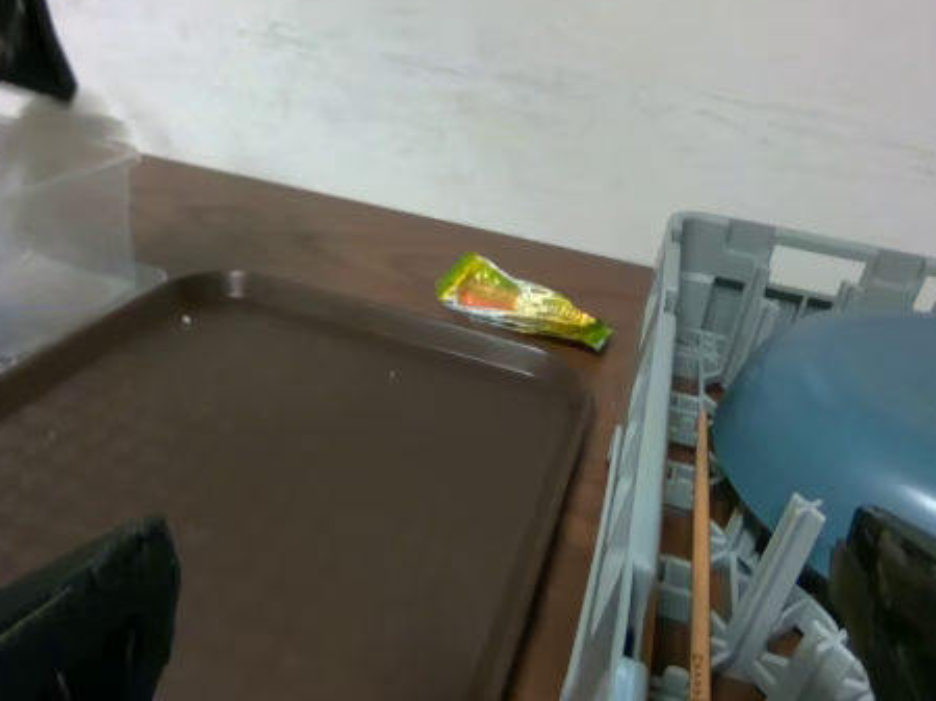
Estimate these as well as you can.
After a top-bottom mirror of this image, would the part of the large blue bowl at column 920, row 417 sit in the right or left half?
right
Pulling the chopstick at column 702, row 652 to centre it in the picture: is the leading edge its left or right side?
left
To push the large blue bowl at column 920, row 417 off the farther of the photo's left and right edges, which side of it do I poke, right or left?
right
